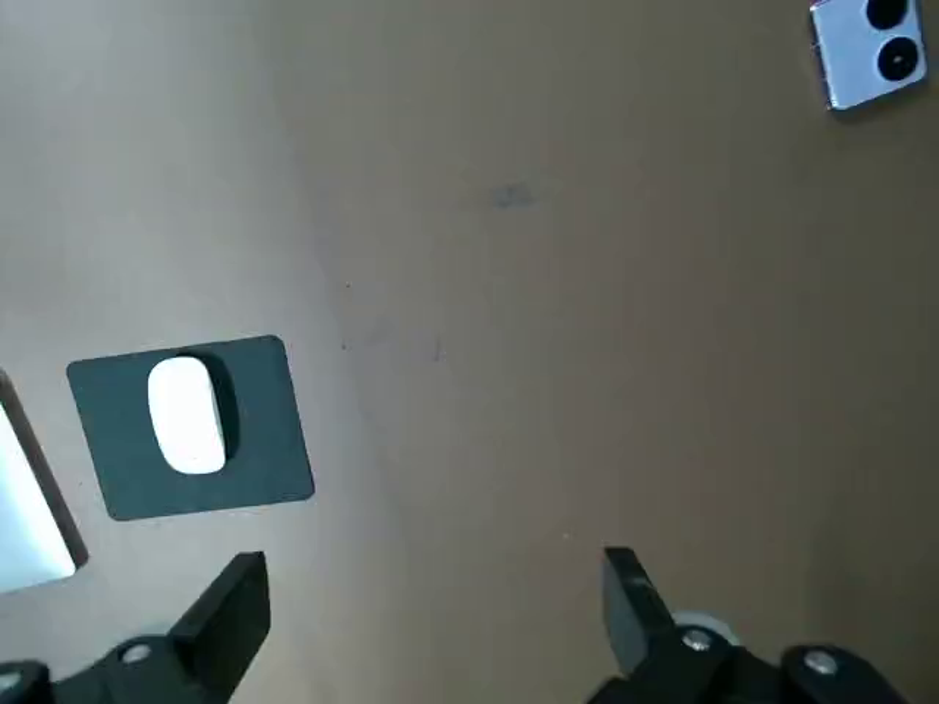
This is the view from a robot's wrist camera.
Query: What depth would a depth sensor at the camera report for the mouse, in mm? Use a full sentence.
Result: From the viewpoint of this photo, the mouse is 516 millimetres away.
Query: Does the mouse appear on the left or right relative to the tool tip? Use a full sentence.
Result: To line up with the mouse, the gripper must shift left.
